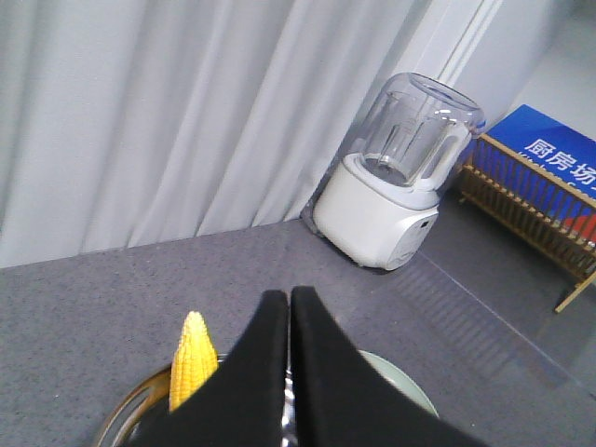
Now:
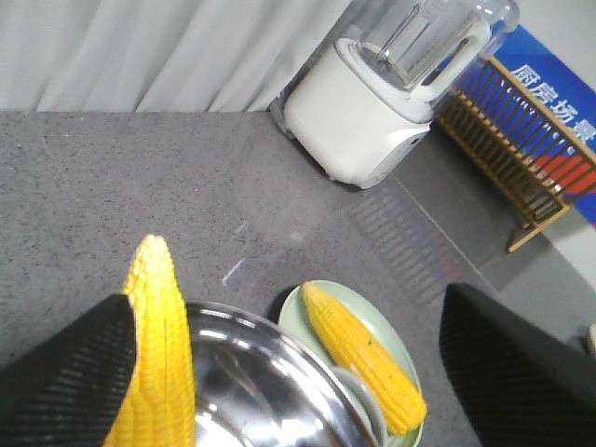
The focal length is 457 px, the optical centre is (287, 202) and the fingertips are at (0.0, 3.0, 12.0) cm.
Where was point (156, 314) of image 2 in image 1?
[197, 355]
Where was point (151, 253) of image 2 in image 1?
[192, 321]
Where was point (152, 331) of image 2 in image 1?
[195, 365]
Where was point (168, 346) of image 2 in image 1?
[205, 374]
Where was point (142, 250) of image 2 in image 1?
[187, 320]
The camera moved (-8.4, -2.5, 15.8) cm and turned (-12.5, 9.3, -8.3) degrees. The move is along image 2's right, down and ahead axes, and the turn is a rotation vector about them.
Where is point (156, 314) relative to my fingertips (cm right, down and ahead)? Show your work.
Match in image 1: (197, 355)
Lens distortion: small
With the camera's turn undone = (197, 355) rotated by (12.5, -9.3, 8.3) degrees = (108, 235)
Shift in y = 235 − 314 = -79 px
Pixels from centre = 235 − 202 = 33 px
Depth = (focal length × move down − pixels from centre × move ahead) / shift = (457 × (-2.5) − 33 × 15.8) / (-79) = (-1142.5 − 521.4) / (-79) = -1663.9 / (-79) = 21.1 cm
Right of the camera = (x − centre x) × depth / focal length = (156 − 287) × 21.1 / 457 = -6.0 cm
Down from the camera = (y − centre y) × depth / focal length = (314 − 202) × 21.1 / 457 = 5.2 cm
Offset = (right, down, depth) − fingertips = (-6.0, 5.2, 21.1) − (0.0, 3.0, 12.0) = (-6.0, 2.2, 9.1) cm
Between the fingers? no
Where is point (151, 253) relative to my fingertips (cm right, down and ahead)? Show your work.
Match in image 1: (192, 321)
Lens distortion: small
With the camera's turn undone = (192, 321) rotated by (12.5, -9.3, 8.3) degrees = (106, 202)
Shift in y = 202 − 253 = -51 px
Pixels from centre = 202 − 202 = 0 px
Depth = (focal length × move down − pixels from centre × move ahead) / shift = (457 × (-2.5) − 0 × 15.8) / (-51) = (-1142.5 − 0) / (-51) = -1142.5 / (-51) = 22.4 cm
Right of the camera = (x − centre x) × depth / focal length = (151 − 287) × 22.4 / 457 = -6.7 cm
Down from the camera = (y − centre y) × depth / focal length = (253 − 202) × 22.4 / 457 = 2.5 cm
Offset = (right, down, depth) − fingertips = (-6.7, 2.5, 22.4) − (0.0, 3.0, 12.0) = (-6.7, -0.5, 10.4) cm
Between the fingers? no
